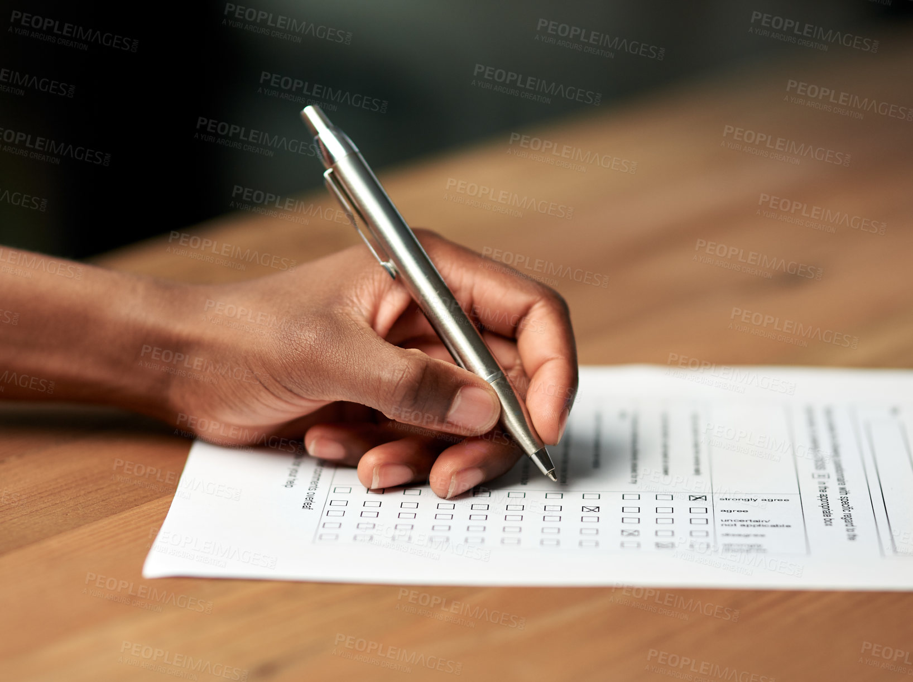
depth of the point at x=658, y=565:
35.5 centimeters
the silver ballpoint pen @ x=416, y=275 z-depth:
40.2 centimeters
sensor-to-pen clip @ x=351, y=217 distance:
42.3 centimeters
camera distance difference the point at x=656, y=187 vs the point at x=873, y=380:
15.0 centimeters
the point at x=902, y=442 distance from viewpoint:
40.9 centimeters
